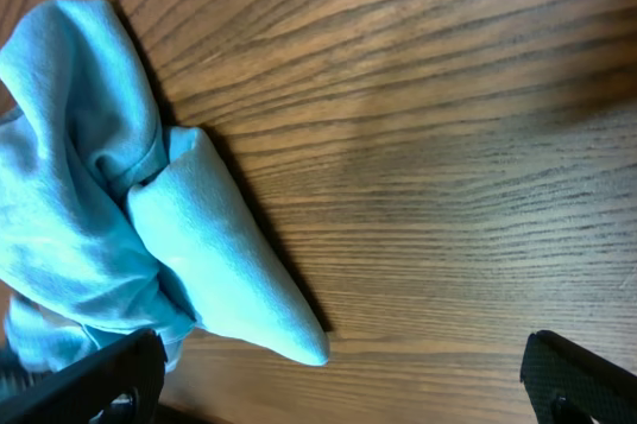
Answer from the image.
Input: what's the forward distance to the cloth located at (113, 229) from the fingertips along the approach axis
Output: 8.9 cm or so.
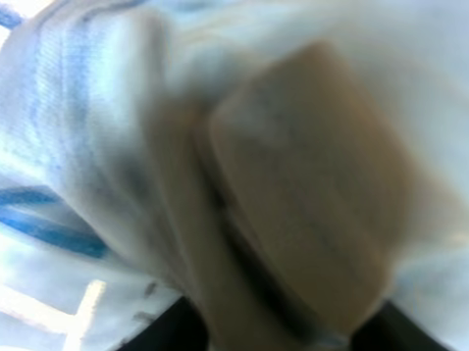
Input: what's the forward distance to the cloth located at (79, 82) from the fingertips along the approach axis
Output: 2.5 cm or so.
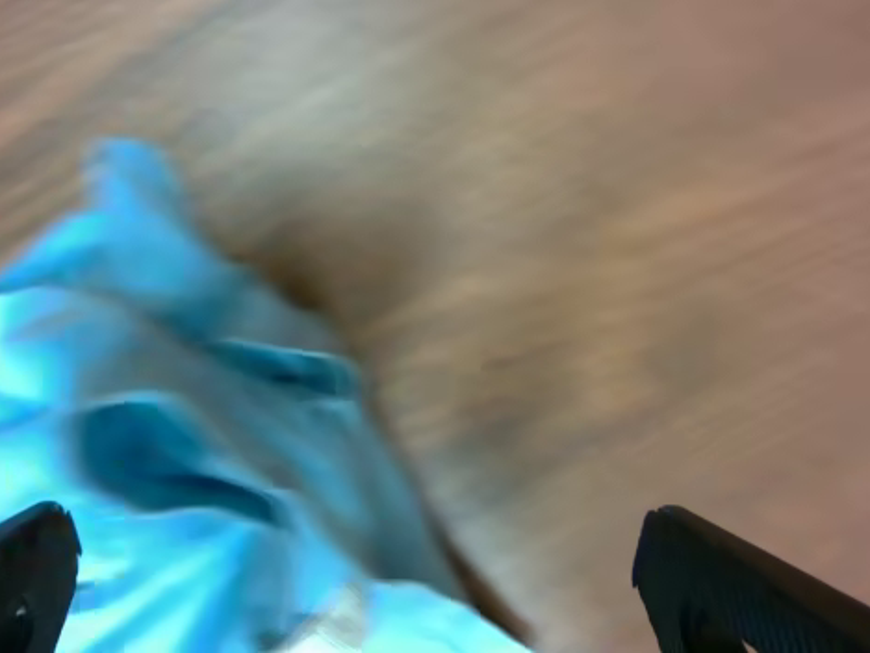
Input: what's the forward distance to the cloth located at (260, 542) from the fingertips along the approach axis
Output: 5.1 cm or so.
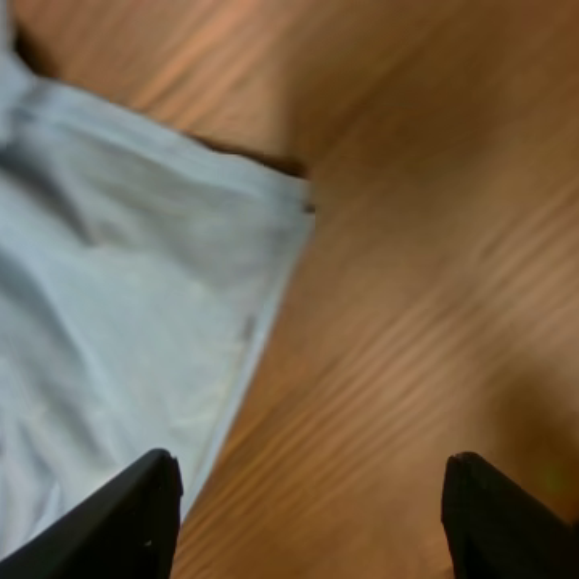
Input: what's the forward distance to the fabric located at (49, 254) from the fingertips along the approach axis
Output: 17.0 cm or so.
